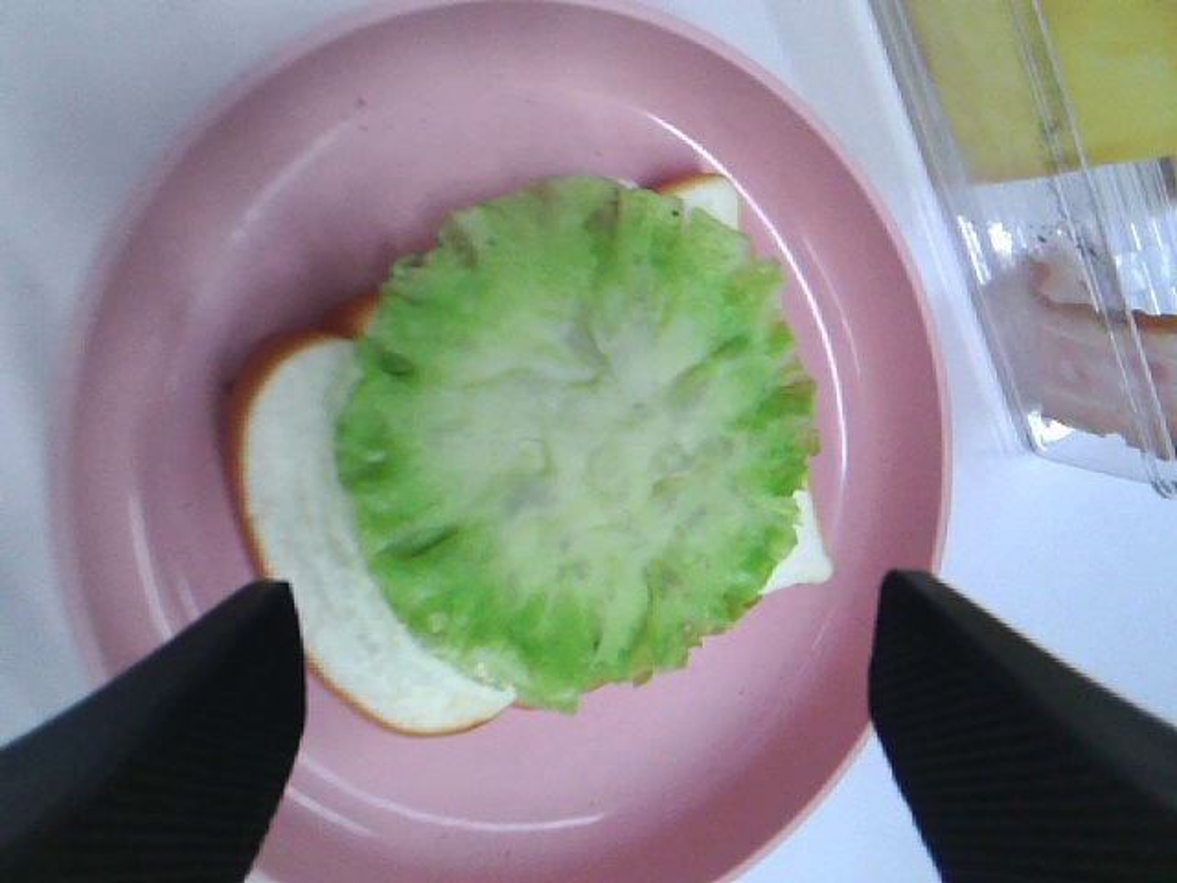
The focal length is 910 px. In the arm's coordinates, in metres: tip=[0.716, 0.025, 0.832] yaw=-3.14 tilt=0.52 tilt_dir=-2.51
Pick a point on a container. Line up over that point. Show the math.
Container: pixel (1039, 105)
Going straight down, the gripper lands at: (428, 532)
Gap right in the image ≈ 0.153 m
Gap up in the image ≈ 0.102 m
Image right, in the arm's axes = (cos(yaw), sin(yaw)) = (cos(-3.14), sin(-3.14)) = (-1.000, -0.002)
Image up, in the arm's axes = (-sin(yaw), cos(yaw)) = (0.002, -1.000)
Move = gap right × image right + gap up × image up = 0.153 × (-1.000, -0.002) + 0.102 × (0.002, -1.000) = (-0.153, -0.102) m
Goal = tip + move = (0.716, 0.025) + (-0.153, -0.102) = (0.563, -0.077) m
Distance to move = √((-0.153)² + (-0.102)²) = 0.184 m
Lined up before the move (within 0.02 m)? 0.184 ≥ 0.02, so no
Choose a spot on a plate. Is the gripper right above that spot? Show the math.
Plate: pixel (411, 111)
Going straight down, the gripper lands at: (428, 532)
Gap right in the image ≈ 0.000 m
Gap up in the image ≈ 0.088 m
Image right, in the arm's axes = (cos(yaw), sin(yaw)) = (cos(-3.14), sin(-3.14)) = (-1.000, -0.002)
Image up, in the arm's axes = (-sin(yaw), cos(yaw)) = (0.002, -1.000)
Move = gap right × image right + gap up × image up = 0.000 × (-1.000, -0.002) + 0.088 × (0.002, -1.000) = (0.000, -0.088) m
Goal = tip + move = (0.716, 0.025) + (0.000, -0.088) = (0.716, -0.063) m
Distance to move = √(0.000² + (-0.088)²) = 0.088 m
Lined up (within 0.02 m)? 0.088 ≥ 0.02, so no
